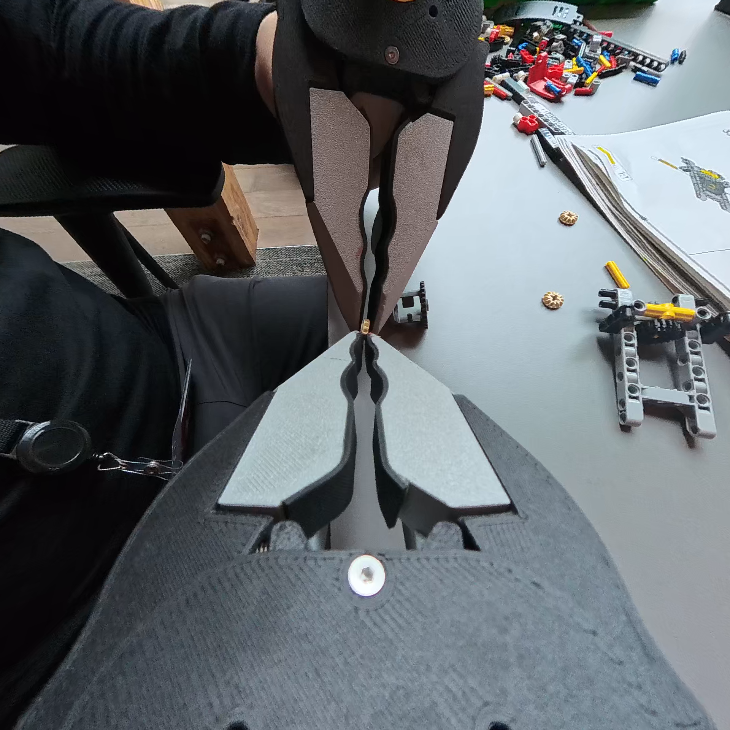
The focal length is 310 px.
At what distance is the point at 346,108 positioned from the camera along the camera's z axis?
0.12 meters

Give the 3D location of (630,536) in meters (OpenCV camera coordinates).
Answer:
(0.128, 0.082, 0.147)

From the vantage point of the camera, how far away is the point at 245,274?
1106 millimetres

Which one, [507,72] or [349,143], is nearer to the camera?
[349,143]

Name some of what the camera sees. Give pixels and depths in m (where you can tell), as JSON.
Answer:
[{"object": "open instruction booklet", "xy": [671, 189], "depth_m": 0.240}, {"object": "small grey-and-black gear assembly", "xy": [413, 308]}, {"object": "yellow axle connector", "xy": [667, 311], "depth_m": 0.174}]

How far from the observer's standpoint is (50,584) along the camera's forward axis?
0.613 feet

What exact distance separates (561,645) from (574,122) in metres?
0.40

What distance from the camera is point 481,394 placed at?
0.18m

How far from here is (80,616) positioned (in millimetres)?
206

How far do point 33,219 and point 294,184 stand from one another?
3.466ft

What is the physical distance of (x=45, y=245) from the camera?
3.916 ft

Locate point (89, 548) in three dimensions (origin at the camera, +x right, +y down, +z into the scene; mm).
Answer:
(-181, 120, 201)

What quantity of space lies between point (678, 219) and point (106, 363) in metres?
0.44

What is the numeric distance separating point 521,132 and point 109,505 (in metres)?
0.46

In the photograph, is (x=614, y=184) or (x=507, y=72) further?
(x=507, y=72)

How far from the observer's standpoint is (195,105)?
22.0cm

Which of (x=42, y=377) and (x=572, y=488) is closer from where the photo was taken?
(x=572, y=488)

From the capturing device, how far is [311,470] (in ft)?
0.24
